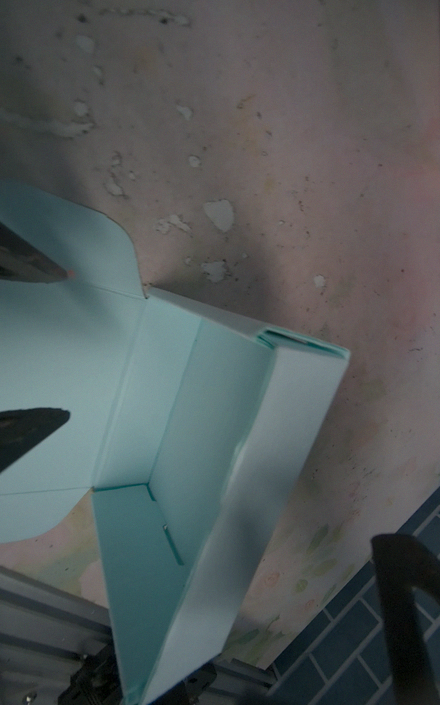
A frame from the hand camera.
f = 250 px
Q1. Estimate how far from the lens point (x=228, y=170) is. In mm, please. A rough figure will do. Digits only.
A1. 155

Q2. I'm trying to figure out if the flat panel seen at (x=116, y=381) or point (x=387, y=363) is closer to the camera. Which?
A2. flat panel seen at (x=116, y=381)

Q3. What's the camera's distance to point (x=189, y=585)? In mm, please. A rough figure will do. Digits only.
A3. 83

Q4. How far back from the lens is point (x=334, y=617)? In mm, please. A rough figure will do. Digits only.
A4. 459

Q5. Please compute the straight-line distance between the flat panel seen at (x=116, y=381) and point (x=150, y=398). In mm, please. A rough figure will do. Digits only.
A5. 27

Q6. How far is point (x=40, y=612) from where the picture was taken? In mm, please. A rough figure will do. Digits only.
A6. 194

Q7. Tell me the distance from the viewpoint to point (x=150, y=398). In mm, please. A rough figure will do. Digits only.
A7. 177

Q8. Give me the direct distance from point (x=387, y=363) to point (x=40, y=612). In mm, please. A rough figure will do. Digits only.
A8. 386

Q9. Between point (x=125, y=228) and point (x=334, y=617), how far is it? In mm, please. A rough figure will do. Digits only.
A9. 710

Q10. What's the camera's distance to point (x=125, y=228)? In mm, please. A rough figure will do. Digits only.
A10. 142

